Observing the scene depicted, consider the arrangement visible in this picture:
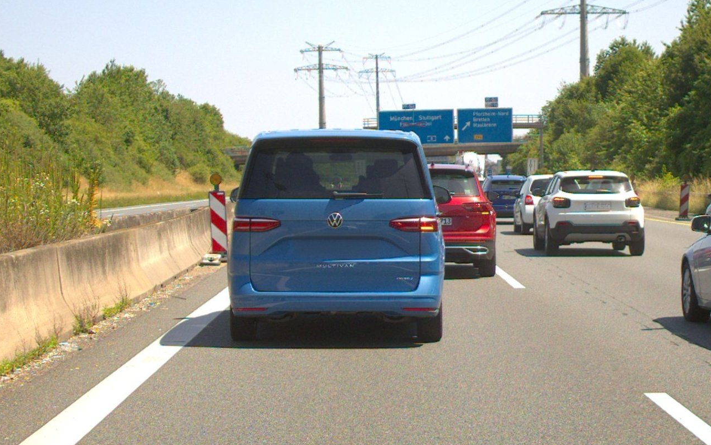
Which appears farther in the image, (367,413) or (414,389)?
(414,389)

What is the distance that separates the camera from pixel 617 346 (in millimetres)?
16683

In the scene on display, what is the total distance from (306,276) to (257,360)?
1.05 metres

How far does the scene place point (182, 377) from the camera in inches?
550

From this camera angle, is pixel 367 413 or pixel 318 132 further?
pixel 318 132

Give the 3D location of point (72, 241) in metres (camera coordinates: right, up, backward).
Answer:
(-2.79, -0.19, -18.82)

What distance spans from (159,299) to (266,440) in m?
11.8

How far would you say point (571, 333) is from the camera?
58.4 feet

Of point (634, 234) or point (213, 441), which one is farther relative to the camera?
point (634, 234)

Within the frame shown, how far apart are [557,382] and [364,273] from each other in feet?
9.23

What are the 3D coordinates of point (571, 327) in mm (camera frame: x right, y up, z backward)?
(2100, -1014, -18434)

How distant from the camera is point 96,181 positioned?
2132 cm

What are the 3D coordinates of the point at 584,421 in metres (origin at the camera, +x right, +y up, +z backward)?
(1.39, -1.20, -11.53)

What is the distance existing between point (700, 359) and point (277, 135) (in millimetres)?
4117

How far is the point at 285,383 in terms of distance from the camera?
44.7 feet

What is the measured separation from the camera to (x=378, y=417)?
1178cm

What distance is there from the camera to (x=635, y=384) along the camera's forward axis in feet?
44.8

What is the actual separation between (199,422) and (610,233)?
2283 cm

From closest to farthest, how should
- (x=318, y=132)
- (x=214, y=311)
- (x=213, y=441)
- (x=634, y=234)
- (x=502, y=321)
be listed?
(x=213, y=441) < (x=318, y=132) < (x=502, y=321) < (x=214, y=311) < (x=634, y=234)

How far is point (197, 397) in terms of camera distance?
12.8 m

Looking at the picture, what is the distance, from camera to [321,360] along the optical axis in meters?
15.3

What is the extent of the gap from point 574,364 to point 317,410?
3261mm

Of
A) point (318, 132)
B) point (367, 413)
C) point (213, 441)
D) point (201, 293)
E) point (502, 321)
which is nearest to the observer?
point (213, 441)
